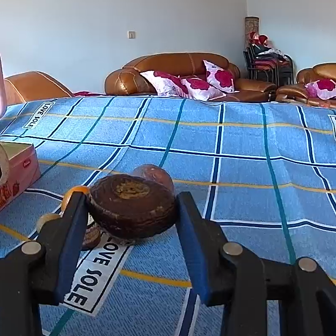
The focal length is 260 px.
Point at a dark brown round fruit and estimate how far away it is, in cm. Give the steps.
Location: (131, 206)
Edges: (93, 217), (173, 193)
Span in the image = sqrt((173 - 93)**2 + (217 - 193)**2) = 84 px
Actual span ~ 3.7 cm
Depth = focal length * actual span / span in the image = 260 * 3.7 / 84 = 11.5 cm
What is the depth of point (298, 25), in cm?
328.0
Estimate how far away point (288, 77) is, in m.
3.458
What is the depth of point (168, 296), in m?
0.157
